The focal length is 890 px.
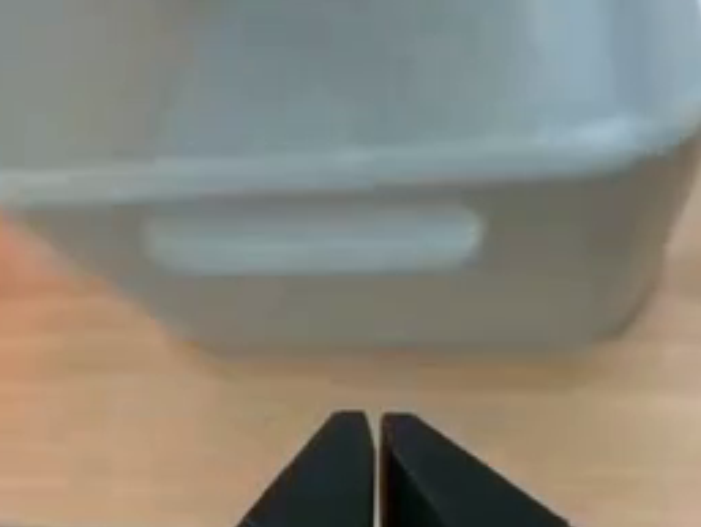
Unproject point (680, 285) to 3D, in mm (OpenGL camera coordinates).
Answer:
(69, -5, -189)

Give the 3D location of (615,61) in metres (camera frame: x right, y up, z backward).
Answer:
(0.060, 0.046, -0.208)

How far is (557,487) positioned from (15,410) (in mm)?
129

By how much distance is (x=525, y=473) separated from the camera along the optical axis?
177 mm

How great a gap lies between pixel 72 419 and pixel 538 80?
0.14m

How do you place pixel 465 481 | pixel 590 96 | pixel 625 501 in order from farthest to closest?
pixel 590 96 → pixel 625 501 → pixel 465 481

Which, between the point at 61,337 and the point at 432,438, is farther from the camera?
the point at 61,337

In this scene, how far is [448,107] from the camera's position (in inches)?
8.61

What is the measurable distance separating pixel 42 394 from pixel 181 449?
0.04m

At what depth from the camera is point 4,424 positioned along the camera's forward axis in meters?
0.21

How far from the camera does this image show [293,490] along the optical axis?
8.0cm

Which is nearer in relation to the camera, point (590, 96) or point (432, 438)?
point (432, 438)

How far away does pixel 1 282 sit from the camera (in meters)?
0.23

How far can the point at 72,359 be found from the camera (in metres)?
0.21

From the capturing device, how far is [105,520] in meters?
0.19

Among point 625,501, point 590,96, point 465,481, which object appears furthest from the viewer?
point 590,96

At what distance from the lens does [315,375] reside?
19.7 centimetres

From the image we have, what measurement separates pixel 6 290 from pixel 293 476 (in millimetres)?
171

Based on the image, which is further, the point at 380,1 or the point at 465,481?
the point at 380,1

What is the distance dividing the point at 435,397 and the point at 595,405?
32 millimetres

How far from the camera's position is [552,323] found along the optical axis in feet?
0.57

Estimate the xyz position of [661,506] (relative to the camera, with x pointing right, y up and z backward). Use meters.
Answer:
(0.058, -0.046, -0.169)

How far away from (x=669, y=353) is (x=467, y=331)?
41mm
